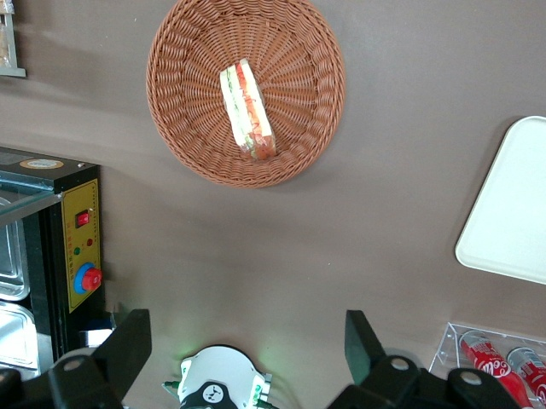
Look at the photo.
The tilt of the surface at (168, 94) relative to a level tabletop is 60 degrees.
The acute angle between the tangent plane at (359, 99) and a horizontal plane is 0 degrees.
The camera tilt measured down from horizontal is 70 degrees.
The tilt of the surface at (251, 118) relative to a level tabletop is 45 degrees.
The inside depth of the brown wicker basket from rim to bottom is 4.8 cm.
